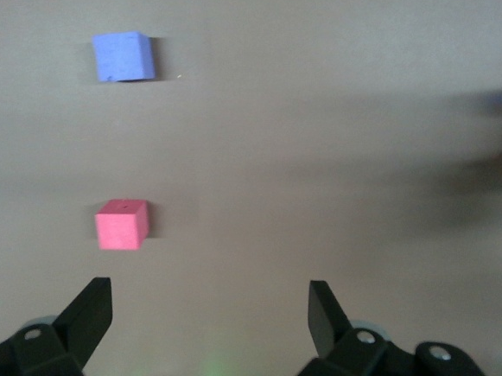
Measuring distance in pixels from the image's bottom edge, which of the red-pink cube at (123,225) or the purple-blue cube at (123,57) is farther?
the purple-blue cube

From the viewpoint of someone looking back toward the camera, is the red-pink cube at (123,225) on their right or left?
right

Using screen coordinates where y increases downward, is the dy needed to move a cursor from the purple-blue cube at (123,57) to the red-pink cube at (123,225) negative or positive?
positive

